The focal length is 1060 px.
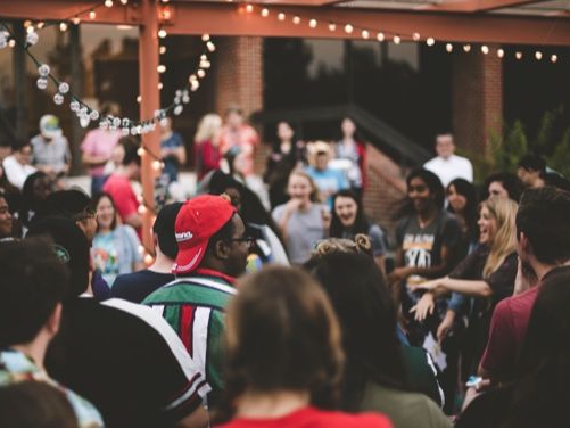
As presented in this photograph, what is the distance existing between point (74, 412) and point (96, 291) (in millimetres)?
2695

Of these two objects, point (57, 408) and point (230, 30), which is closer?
point (57, 408)

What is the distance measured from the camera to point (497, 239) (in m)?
6.93

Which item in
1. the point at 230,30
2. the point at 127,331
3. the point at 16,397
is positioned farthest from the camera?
the point at 230,30

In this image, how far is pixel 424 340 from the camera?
8243mm

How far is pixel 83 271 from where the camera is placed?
3855 mm

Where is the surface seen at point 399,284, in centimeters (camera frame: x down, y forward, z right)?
(56, 858, 93)

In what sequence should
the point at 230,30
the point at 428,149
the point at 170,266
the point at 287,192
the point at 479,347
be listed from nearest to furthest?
the point at 170,266
the point at 479,347
the point at 230,30
the point at 287,192
the point at 428,149

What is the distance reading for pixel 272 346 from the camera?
91.9 inches

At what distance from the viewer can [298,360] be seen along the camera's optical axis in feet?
7.71

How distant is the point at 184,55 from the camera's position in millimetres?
21282

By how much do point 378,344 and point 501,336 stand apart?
47.7 inches

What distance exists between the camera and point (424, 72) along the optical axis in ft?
73.1

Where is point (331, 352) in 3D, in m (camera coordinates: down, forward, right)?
(0.31, 2.40, 0.11)

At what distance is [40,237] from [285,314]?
149cm

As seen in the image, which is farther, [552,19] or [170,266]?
[552,19]

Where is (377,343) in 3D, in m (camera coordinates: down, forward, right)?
(0.37, 3.00, 0.26)

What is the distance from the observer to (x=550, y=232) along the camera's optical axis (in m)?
4.35

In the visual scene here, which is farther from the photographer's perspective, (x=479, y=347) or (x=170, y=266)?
(x=479, y=347)

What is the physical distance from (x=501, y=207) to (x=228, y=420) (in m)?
4.78

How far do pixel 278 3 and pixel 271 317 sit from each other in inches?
315

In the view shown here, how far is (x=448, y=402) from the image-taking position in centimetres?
839

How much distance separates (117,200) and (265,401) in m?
8.23
